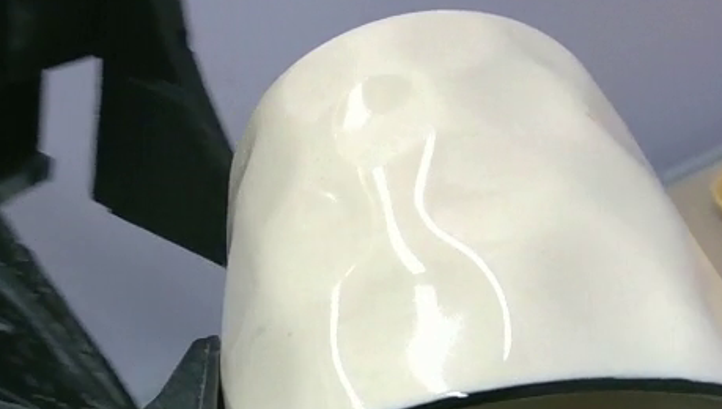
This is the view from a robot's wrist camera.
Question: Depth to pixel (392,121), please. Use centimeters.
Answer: 10.8 cm.

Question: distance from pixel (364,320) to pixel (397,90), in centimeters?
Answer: 4.4 cm.

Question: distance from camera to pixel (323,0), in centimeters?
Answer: 50.5 cm.

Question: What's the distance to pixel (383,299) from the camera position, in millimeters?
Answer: 85 mm.

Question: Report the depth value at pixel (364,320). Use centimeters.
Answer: 8.4 cm.

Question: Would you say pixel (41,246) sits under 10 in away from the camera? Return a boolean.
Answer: False

